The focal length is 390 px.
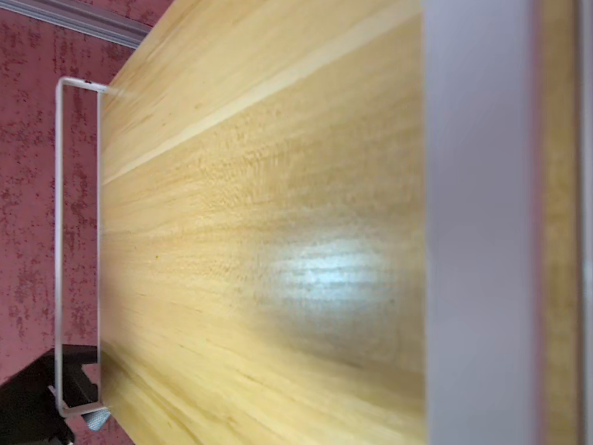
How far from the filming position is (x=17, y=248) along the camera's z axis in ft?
2.13

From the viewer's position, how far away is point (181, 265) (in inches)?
6.43

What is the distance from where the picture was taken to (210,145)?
0.472ft

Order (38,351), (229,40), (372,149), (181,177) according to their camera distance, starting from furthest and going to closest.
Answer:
(38,351)
(181,177)
(229,40)
(372,149)

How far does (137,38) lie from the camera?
757mm

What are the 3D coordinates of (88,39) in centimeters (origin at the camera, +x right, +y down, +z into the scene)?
(-36.0, -29.3, 72.8)

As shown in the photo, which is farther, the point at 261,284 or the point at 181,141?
the point at 181,141

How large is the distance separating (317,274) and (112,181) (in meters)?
0.20

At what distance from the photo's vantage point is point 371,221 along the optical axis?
3.23 inches

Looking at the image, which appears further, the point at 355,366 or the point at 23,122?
the point at 23,122

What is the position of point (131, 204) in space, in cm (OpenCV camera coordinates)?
(-8.8, -0.8, 21.9)

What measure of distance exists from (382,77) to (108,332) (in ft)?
0.80

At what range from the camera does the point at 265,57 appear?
0.383 ft

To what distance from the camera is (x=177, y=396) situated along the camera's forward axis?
0.17 m

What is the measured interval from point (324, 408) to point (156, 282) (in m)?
0.12

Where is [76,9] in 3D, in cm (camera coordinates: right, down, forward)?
(-36.2, -32.5, 69.7)

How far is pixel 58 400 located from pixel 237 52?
0.929ft

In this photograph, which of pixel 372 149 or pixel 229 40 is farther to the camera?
pixel 229 40

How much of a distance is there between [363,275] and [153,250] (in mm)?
135

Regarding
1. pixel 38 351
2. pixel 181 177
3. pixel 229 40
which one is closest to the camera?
pixel 229 40

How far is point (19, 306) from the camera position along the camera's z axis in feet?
2.12

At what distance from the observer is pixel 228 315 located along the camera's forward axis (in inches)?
5.19

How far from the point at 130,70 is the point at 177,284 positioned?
0.12m
